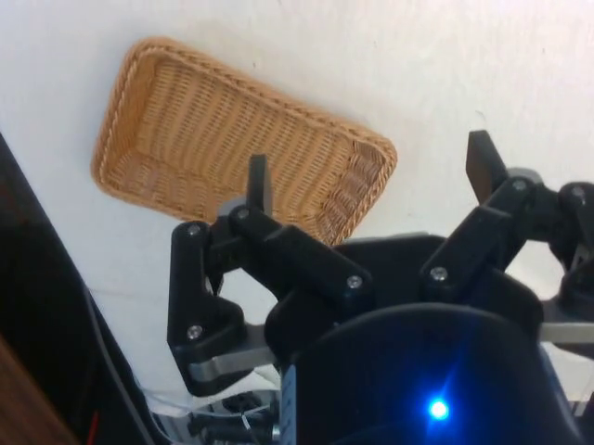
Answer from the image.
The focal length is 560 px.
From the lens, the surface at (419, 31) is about 0.574 metres away.
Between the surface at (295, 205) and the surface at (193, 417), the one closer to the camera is the surface at (295, 205).
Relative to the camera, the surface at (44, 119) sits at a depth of 0.629 metres.
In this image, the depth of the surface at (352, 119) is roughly 0.640 metres.
